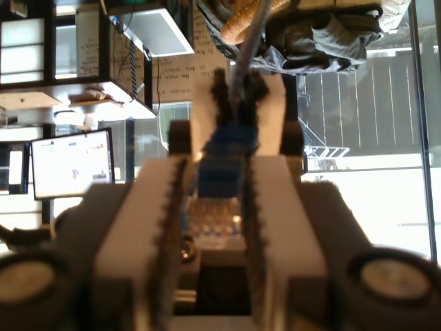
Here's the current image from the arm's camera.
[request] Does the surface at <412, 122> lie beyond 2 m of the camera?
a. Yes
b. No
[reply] a
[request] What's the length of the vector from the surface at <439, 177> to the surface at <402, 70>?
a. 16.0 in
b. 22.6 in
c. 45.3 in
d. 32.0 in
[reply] d
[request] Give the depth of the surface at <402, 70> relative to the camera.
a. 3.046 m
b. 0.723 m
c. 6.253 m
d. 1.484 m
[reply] a
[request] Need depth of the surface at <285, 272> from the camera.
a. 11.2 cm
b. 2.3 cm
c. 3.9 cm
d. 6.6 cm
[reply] d
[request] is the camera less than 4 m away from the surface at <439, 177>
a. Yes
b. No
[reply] a
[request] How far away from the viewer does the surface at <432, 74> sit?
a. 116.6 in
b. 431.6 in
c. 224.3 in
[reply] a
